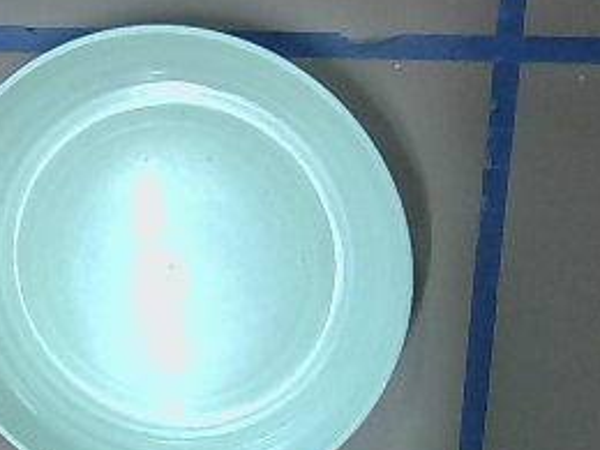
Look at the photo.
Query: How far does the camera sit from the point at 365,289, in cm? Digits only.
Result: 43.2
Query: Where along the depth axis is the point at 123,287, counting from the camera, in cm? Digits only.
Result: 44.8
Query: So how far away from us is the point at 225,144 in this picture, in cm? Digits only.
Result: 43.2
